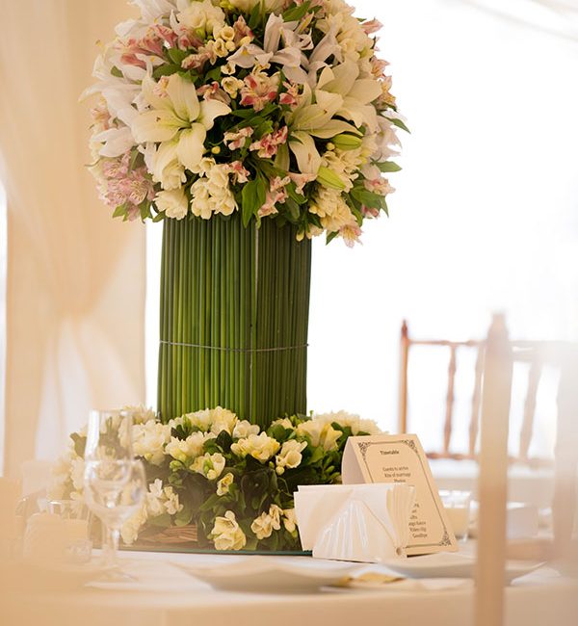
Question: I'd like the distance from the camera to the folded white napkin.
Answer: 187 centimeters.

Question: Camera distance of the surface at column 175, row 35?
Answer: 194 centimeters.

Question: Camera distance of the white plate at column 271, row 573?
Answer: 170 centimeters.

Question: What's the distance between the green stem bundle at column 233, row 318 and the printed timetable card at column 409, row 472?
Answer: 31 centimeters.

